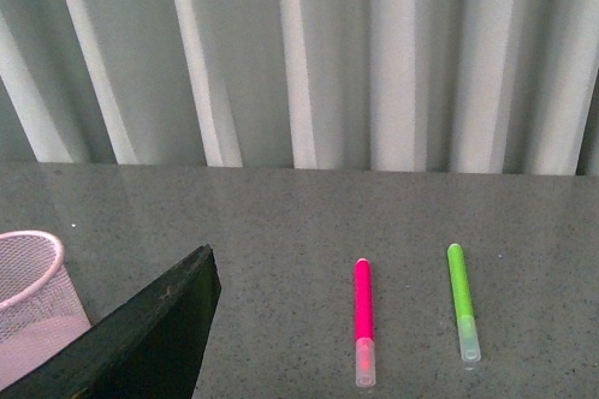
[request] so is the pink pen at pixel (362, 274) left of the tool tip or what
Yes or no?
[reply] Yes
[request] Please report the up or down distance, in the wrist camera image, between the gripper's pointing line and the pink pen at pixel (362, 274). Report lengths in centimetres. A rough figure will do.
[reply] 26 centimetres down
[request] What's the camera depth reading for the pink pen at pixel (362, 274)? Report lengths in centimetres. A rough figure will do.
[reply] 46 centimetres
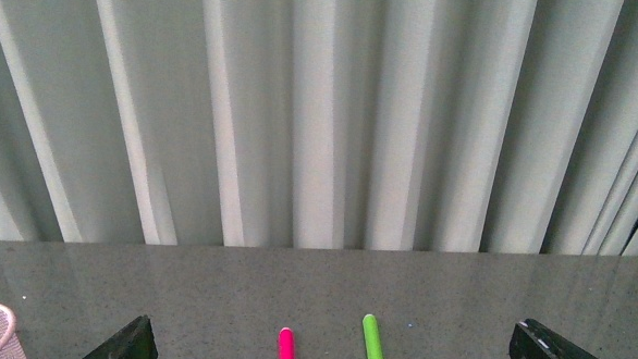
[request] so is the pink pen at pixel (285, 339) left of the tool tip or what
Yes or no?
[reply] Yes
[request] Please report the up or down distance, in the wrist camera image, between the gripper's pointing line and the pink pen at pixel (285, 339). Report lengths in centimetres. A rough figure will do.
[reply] 26 centimetres down
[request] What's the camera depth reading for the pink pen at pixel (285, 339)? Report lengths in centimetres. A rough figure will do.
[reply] 46 centimetres
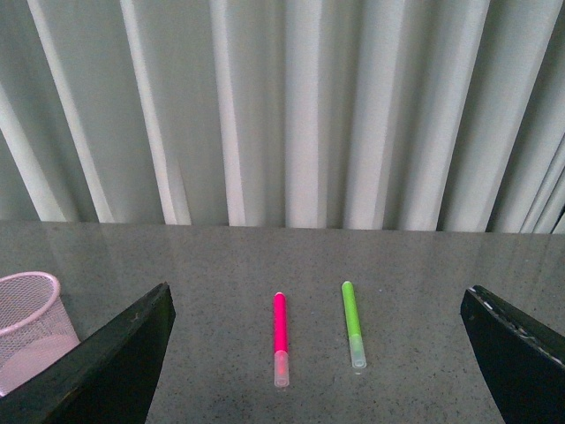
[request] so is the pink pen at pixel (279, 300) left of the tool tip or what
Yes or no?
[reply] Yes
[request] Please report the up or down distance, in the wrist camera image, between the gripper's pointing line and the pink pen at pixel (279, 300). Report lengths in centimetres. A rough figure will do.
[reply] 26 centimetres down
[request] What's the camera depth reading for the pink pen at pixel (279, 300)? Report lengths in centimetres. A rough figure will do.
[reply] 47 centimetres
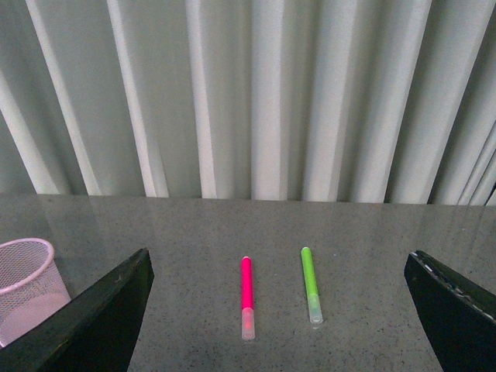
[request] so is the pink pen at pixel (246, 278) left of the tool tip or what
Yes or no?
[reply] Yes
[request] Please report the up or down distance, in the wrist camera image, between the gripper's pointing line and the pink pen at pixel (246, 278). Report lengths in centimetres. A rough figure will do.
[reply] 26 centimetres down
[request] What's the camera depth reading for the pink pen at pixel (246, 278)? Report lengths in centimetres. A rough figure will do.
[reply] 44 centimetres
